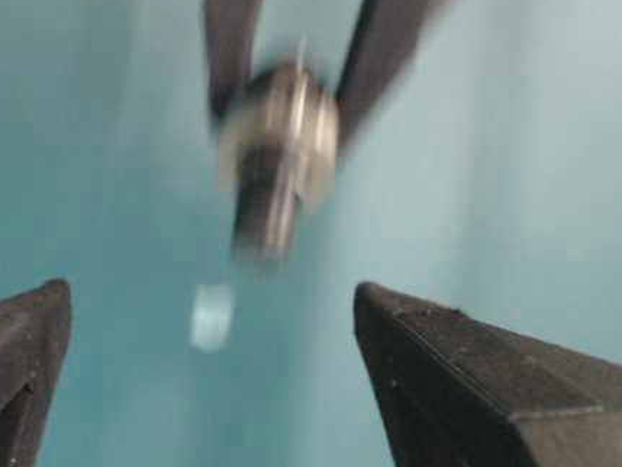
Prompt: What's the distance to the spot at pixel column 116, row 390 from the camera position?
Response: Estimated at 0.274 m.

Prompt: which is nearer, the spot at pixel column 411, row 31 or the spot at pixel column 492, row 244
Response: Closer: the spot at pixel column 411, row 31

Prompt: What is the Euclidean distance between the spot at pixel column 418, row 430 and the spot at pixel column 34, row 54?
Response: Estimated: 0.239 m.

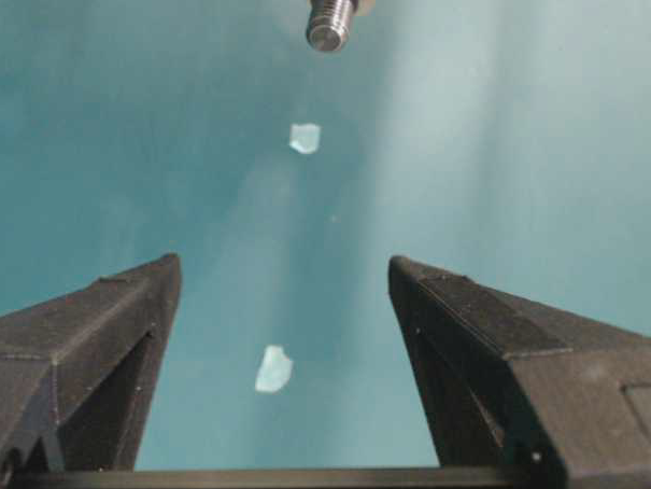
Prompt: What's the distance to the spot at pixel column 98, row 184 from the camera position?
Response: Estimated at 0.258 m.

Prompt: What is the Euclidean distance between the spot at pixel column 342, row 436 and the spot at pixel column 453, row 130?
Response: Estimated: 0.134 m.

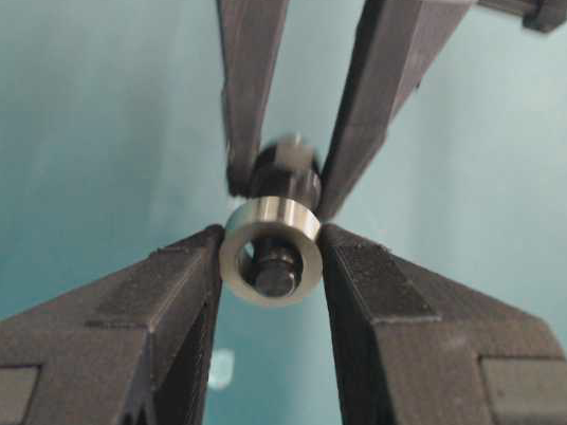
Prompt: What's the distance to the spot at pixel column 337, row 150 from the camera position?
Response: Estimated at 0.189 m.

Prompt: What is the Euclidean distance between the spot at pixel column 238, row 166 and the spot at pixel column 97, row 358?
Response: Estimated: 0.116 m.

